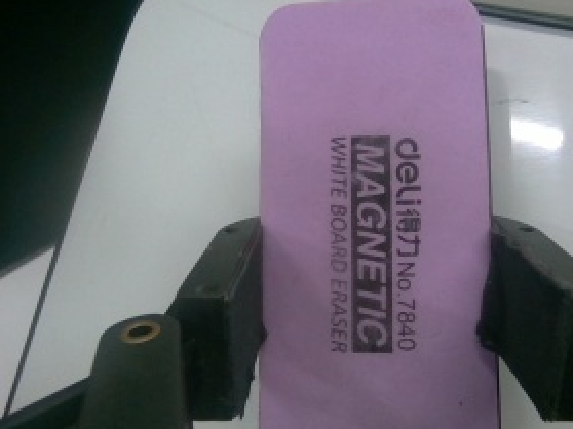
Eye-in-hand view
depth of the spot at pixel <3, 286> relative to the spot at pixel <333, 74>, how much more
Use cm. A rough figure will do. Digits only.
32
Does the photo show an eraser? (Y/N)
Y
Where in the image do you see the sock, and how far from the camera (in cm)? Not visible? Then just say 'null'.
null
More than 9 centimetres between the camera and the spot at pixel <136, 124>? (Y/N)
Y
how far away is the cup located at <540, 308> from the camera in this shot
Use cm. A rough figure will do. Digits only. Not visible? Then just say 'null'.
null
